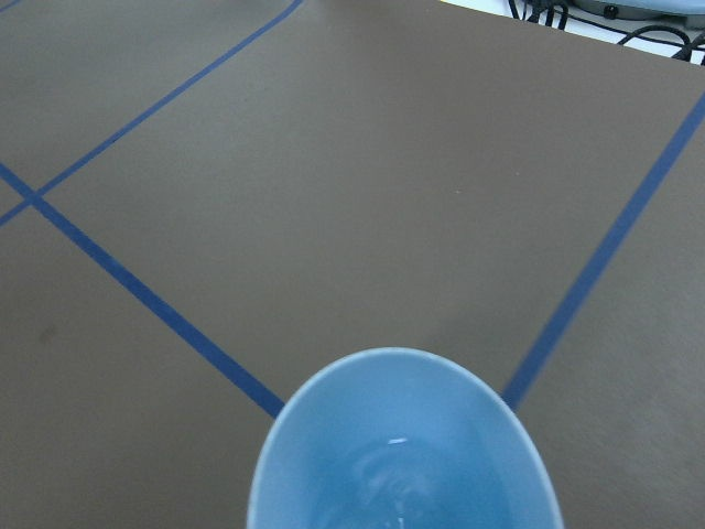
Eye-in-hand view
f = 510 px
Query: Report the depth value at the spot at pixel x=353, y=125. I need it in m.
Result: About 0.419 meters.
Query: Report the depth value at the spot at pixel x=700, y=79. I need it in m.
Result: About 0.386 meters.
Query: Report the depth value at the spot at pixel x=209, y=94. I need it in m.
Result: About 0.481 meters.
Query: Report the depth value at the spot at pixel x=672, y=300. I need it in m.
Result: About 0.283 meters.
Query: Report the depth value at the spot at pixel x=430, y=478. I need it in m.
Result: About 0.217 meters.
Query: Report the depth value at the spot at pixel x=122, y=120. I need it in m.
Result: About 0.478 meters.
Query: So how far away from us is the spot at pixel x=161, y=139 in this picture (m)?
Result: About 0.450 meters.
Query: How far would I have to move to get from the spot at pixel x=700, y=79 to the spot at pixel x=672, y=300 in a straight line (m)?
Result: About 0.209 meters.
